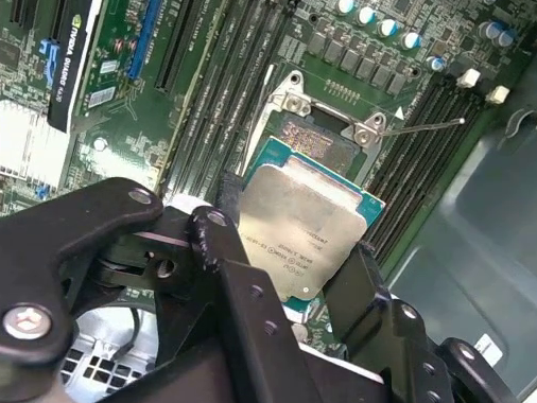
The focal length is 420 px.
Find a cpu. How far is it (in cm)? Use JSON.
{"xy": [297, 237], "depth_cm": 14.1}
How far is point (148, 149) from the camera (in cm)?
26.3
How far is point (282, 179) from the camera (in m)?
0.13
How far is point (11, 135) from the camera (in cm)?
24.8
